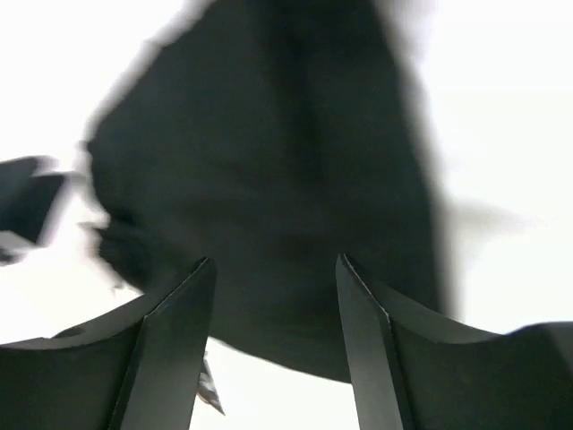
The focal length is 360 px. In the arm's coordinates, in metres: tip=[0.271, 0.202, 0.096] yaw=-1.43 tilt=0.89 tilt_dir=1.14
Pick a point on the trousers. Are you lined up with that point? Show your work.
Trousers: at (269, 152)
Going straight down, the gripper lands at: (357, 221)
Offset right in the picture ≈ -0.054 m
Offset up in the picture ≈ 0.029 m
Picture right, in the arm's axes = (cos(yaw), sin(yaw)) = (cos(-1.43), sin(-1.43)) = (0.140, -0.990)
Picture up, in the arm's axes = (-sin(yaw), cos(yaw)) = (0.990, 0.140)
Move = offset right * picture right + offset up * picture up = -0.054 * (0.140, -0.990) + 0.029 * (0.990, 0.140) = (0.021, 0.058) m
New position = tip + move = (0.271, 0.202) + (0.021, 0.058) = (0.292, 0.260) m
Length of the move = sqrt(0.021^2 + 0.058^2) = 0.062 m
Lined up (within 0.02 m)? 0.062 >= 0.02, so no
